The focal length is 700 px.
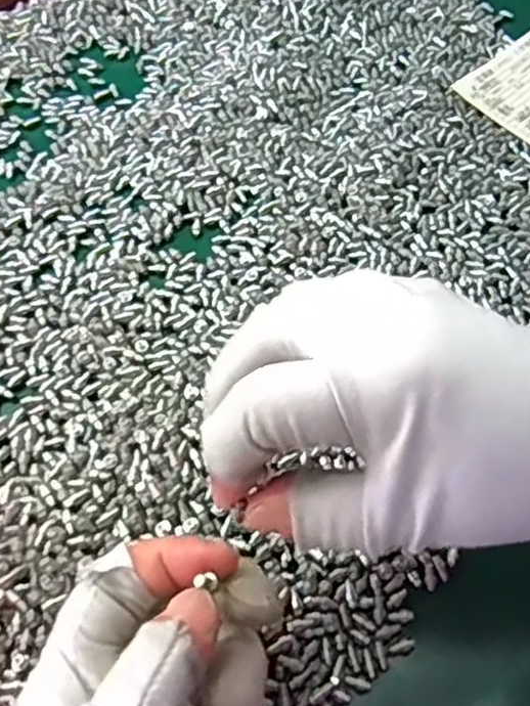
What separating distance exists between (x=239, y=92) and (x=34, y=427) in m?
0.221

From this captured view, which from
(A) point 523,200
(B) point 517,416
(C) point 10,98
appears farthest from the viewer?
(C) point 10,98

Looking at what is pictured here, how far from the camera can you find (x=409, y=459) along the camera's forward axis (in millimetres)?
192

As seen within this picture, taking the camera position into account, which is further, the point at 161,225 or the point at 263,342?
the point at 161,225

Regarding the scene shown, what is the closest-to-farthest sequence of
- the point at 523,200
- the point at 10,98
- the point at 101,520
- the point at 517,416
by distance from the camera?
the point at 517,416 < the point at 101,520 < the point at 523,200 < the point at 10,98

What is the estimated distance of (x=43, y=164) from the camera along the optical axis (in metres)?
0.413

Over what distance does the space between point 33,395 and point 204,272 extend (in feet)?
0.318

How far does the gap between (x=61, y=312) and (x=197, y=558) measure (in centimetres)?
17.5

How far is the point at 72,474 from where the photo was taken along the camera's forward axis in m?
0.316

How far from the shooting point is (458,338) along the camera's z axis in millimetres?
193

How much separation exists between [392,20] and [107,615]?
0.387 meters

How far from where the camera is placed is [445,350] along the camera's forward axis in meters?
0.188

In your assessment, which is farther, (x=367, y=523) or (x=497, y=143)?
(x=497, y=143)

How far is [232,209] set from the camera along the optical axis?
0.383 metres

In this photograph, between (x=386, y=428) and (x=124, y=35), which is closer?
(x=386, y=428)

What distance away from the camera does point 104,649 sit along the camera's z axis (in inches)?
8.90

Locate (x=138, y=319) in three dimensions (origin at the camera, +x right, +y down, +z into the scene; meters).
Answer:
(-0.060, -0.017, 0.352)

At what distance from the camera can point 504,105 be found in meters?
0.395

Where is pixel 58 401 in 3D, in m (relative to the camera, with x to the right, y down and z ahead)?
(-0.091, 0.020, 0.340)

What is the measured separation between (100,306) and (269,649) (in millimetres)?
178

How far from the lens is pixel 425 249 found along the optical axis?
35.7 cm

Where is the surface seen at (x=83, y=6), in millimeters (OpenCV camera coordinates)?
(-121, -232, 469)

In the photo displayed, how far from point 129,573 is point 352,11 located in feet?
1.216
